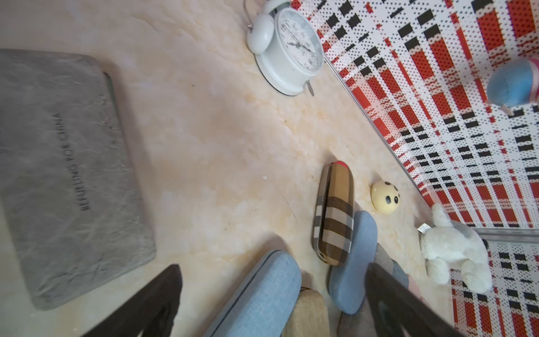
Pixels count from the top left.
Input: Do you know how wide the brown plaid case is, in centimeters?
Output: 5.8 cm.
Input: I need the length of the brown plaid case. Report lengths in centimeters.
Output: 15.3 cm.
